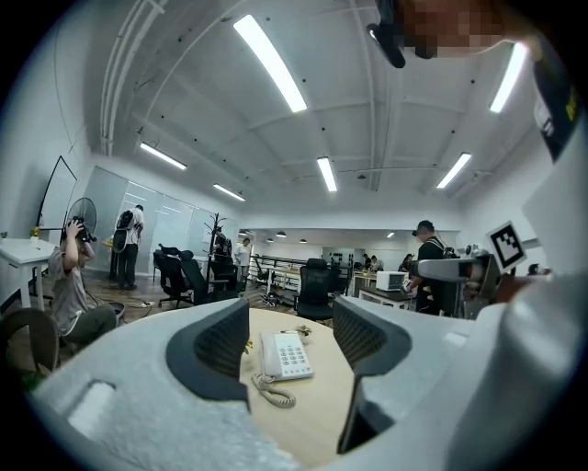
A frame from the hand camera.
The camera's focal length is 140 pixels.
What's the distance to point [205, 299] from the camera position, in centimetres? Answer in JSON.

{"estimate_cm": 154.0}

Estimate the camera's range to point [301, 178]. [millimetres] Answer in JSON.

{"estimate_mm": 3857}

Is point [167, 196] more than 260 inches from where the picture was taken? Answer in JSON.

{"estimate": false}

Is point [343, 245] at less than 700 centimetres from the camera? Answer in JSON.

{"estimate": true}

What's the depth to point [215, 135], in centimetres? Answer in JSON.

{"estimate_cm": 268.8}

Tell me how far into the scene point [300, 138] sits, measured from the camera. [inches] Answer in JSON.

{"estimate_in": 107.8}

